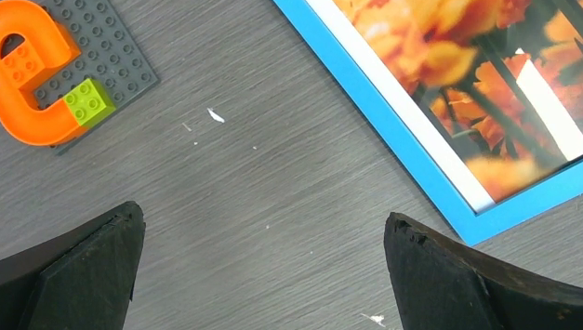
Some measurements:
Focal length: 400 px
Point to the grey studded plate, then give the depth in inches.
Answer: (101, 33), 14.6 inches
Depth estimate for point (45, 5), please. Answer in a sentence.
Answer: It's roughly 14.7 inches from the lens.
